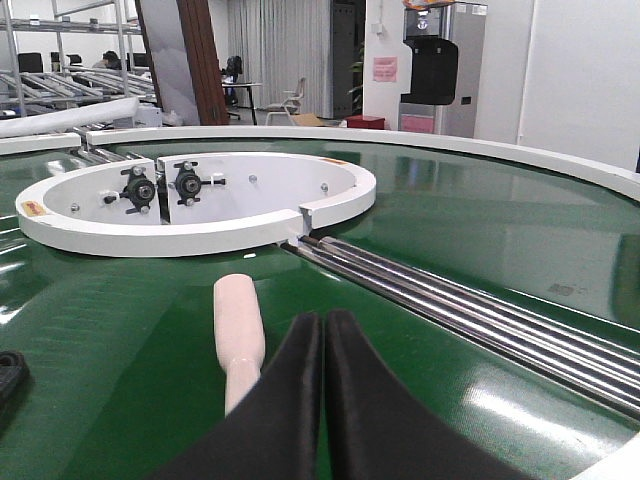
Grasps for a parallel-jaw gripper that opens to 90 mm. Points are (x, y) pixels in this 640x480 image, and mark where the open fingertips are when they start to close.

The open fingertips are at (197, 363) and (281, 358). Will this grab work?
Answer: Yes

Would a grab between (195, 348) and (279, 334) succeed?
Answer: Yes

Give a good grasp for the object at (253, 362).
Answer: [[202, 361], [277, 353]]

